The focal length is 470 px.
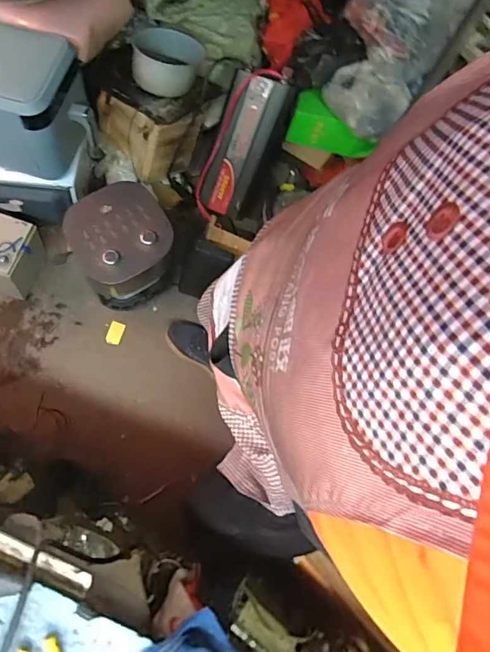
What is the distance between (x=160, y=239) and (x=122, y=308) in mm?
355

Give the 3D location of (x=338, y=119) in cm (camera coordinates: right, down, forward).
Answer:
(28.4, -65.5, 143.6)

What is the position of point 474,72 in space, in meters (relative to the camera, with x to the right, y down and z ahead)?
(0.130, -0.149, 0.274)

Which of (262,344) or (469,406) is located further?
(262,344)

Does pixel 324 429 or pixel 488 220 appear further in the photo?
pixel 324 429

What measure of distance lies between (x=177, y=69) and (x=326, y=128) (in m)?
0.522

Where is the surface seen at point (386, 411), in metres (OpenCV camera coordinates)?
(0.057, 0.033, 0.220)

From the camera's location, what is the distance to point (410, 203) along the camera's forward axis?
0.231 meters

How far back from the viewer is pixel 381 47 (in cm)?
129.7

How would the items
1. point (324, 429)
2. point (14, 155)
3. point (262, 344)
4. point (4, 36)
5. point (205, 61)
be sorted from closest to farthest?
point (324, 429) < point (262, 344) < point (4, 36) < point (14, 155) < point (205, 61)

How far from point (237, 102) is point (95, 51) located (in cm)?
45.1

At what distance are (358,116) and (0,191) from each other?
1085 mm

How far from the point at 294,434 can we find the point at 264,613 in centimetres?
121.0

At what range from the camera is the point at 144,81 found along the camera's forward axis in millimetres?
1224

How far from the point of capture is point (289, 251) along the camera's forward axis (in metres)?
0.384

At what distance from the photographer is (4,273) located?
122.0 cm

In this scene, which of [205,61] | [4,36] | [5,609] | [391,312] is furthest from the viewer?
[205,61]

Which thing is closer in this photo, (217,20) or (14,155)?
(14,155)

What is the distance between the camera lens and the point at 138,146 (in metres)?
1.369

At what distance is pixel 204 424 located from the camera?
143.4cm

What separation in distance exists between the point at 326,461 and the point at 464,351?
0.340ft

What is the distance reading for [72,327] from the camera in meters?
1.430

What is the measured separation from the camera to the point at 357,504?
9.39 inches
